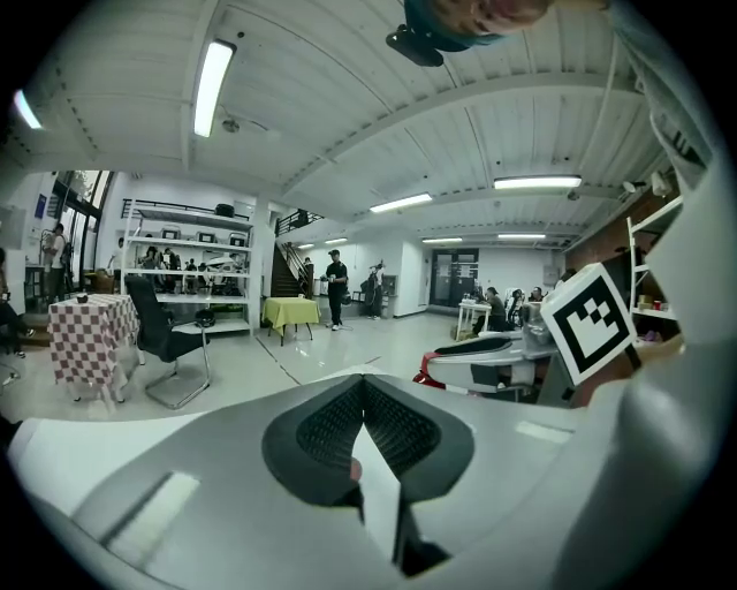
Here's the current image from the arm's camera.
Could you estimate how far the spot at 388,172 is from the camera? No need to be exact. Answer: about 8 ft
Checking: how far is the spot at 286,385 from the spot at 236,246? No need to be exact. Answer: about 8 ft
What's the camera depth reading for the spot at 236,246? No need to be exact. Answer: about 8 ft
